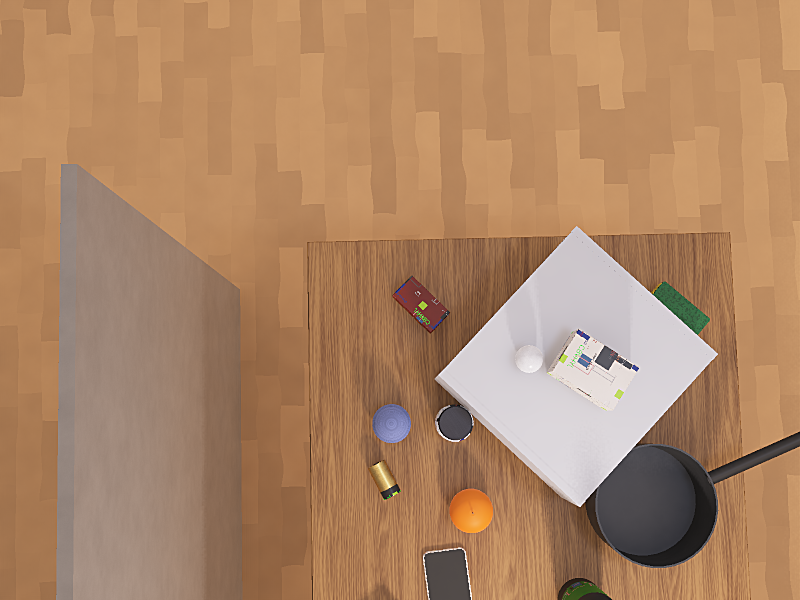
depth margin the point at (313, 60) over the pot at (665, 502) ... 0.89 m
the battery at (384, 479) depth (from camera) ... 1.82 m
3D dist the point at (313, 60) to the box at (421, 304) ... 1.11 m
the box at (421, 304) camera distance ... 1.85 m
